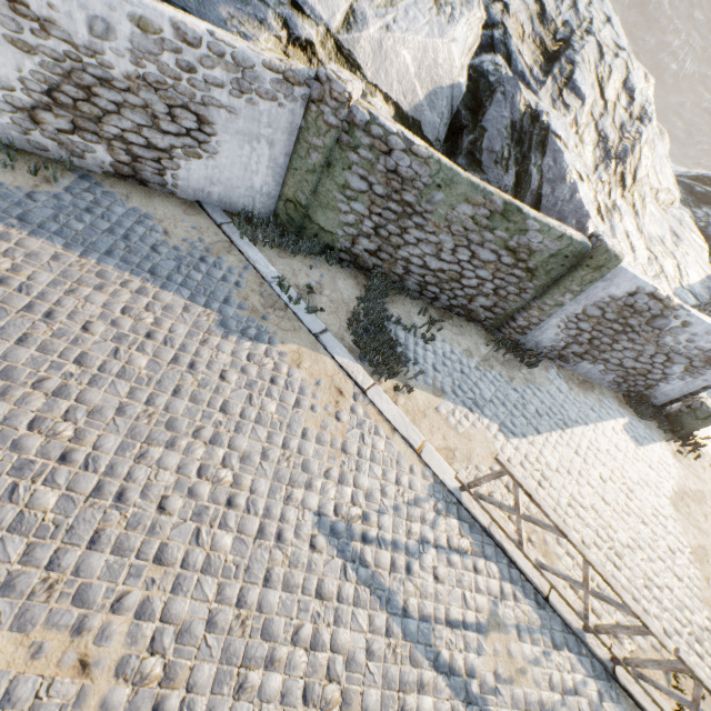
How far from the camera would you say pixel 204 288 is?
642 centimetres

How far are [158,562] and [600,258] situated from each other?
9.22m

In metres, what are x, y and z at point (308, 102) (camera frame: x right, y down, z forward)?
(-0.82, -4.39, 6.17)

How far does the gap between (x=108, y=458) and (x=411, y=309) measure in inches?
261

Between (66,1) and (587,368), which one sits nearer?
(66,1)

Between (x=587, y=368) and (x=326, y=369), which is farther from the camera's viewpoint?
(x=587, y=368)

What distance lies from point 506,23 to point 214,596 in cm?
1576

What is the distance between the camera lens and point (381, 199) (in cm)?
727

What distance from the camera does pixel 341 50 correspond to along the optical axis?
6.81 metres

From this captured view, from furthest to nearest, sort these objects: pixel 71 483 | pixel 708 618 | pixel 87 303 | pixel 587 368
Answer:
1. pixel 587 368
2. pixel 708 618
3. pixel 87 303
4. pixel 71 483

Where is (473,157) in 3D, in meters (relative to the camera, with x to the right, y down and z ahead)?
(2.99, -5.01, 8.98)

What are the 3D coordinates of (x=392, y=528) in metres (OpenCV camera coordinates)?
(0.57, 2.67, 5.48)

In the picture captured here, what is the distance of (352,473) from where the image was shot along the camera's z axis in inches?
224

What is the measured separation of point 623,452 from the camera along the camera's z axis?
30.3ft

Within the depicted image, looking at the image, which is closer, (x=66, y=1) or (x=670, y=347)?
(x=66, y=1)

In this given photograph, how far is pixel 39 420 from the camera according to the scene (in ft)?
14.2

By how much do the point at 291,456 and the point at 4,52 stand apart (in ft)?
24.2

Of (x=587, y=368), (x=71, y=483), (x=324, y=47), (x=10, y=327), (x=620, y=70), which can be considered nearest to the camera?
(x=71, y=483)

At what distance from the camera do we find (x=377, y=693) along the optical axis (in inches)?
168

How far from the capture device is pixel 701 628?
7074mm

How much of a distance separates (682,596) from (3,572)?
11280 millimetres

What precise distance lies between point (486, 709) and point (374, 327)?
6.26 metres

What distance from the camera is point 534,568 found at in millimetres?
5957
